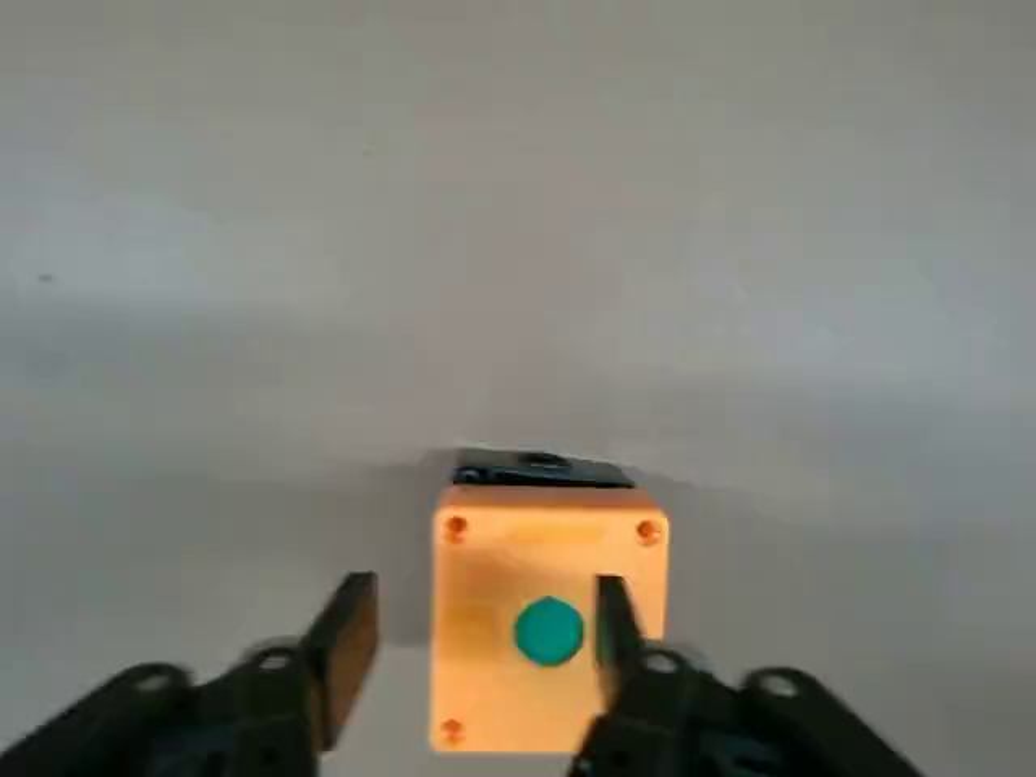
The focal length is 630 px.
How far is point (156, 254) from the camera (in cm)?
25.1
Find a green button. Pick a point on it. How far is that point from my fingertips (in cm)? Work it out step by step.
Where the fingertips would meet: at (487, 601), depth ≈ 15.6 cm
Green button: at (547, 627), depth ≈ 18.8 cm
Forward = object depth - fingertip depth = 18.8 - 15.6 = 3.2 cm
Right of the fingertips ≈ 1.6 cm
Down from the fingertips ≈ 1.8 cm
Total distance = √(forward² + right² + down²) = √(3.2² + 1.6² + 1.8²) = 4.0 cm
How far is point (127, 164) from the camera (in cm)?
24.7
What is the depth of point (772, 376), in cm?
26.3
